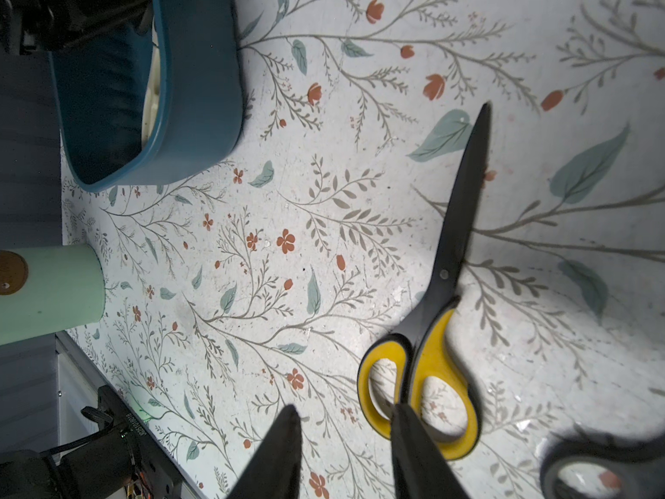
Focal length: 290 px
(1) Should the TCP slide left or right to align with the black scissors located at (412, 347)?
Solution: right
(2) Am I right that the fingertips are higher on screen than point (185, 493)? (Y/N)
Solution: Y
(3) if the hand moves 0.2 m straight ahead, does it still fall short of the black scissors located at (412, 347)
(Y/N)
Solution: N
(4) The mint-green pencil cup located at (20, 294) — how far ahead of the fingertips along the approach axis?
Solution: about 201 mm
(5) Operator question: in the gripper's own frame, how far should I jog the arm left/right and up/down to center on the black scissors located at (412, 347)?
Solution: right by 34 mm; down by 28 mm
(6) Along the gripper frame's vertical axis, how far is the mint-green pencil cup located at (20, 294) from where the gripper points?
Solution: down by 92 mm
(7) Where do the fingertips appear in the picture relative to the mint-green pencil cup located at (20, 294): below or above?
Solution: below
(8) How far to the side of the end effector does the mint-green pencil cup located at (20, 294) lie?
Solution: left by 363 mm
